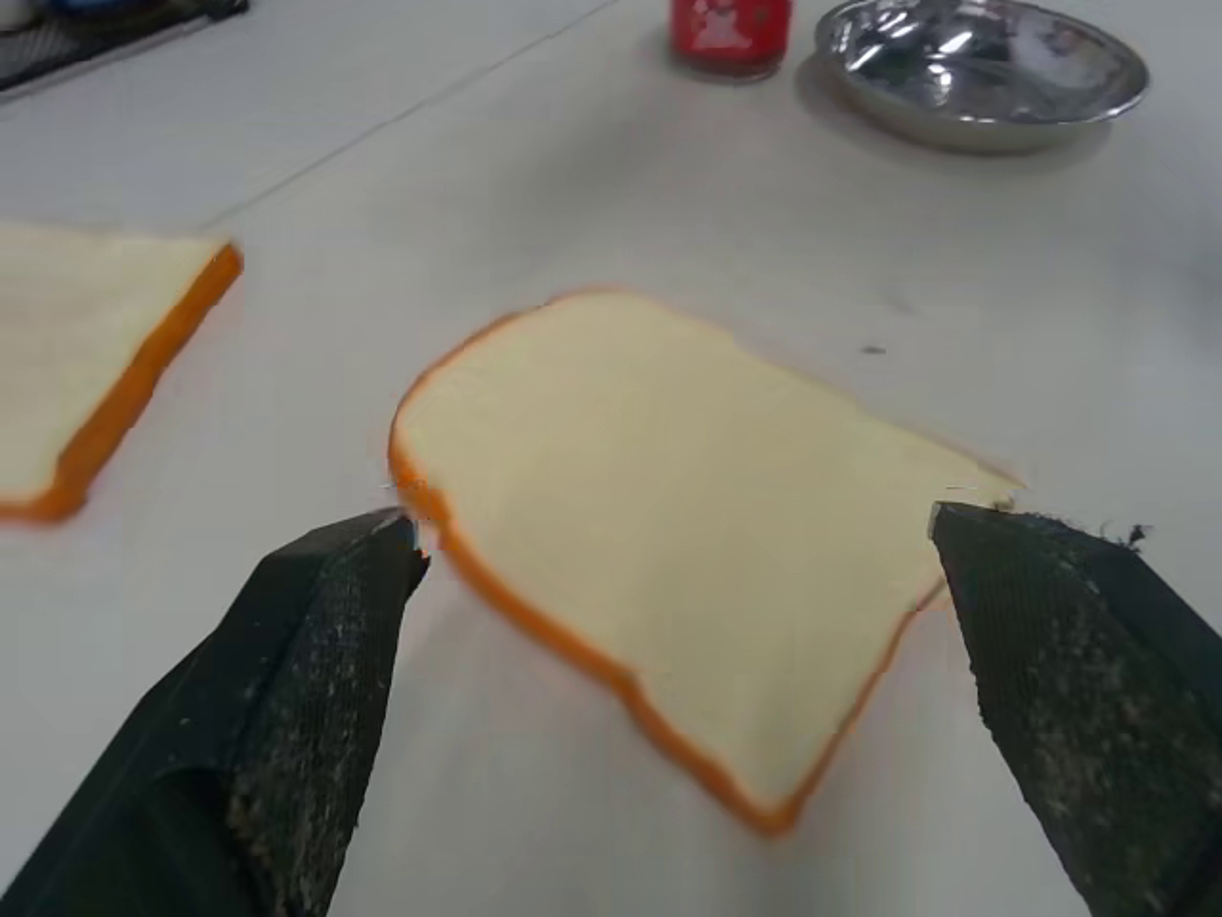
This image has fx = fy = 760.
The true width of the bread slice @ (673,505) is 5.3 in.
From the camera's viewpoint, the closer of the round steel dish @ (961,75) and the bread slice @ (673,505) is the bread slice.
